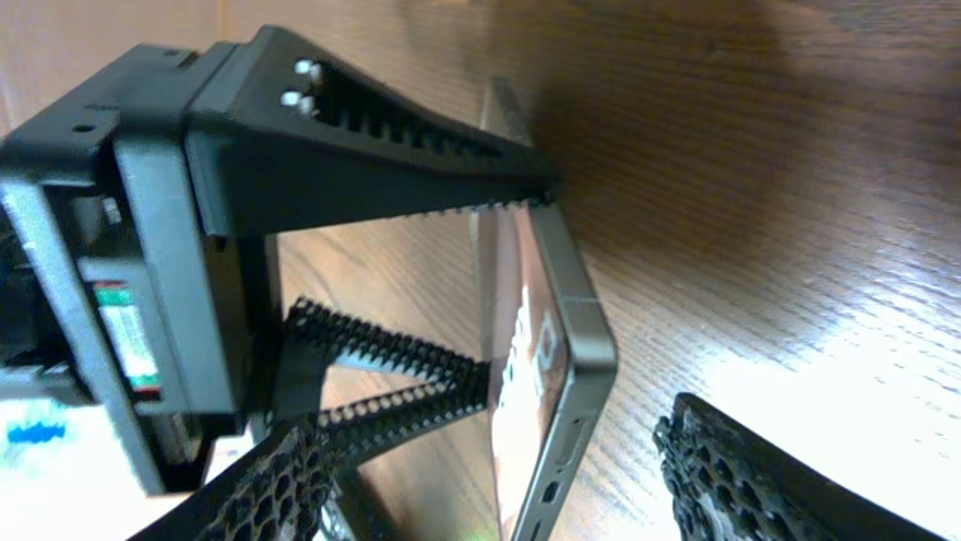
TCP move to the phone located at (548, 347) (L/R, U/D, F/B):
Right 14 mm; up 20 mm; forward 4 mm.
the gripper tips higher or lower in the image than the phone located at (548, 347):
Lower.
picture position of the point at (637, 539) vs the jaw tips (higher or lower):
Lower.
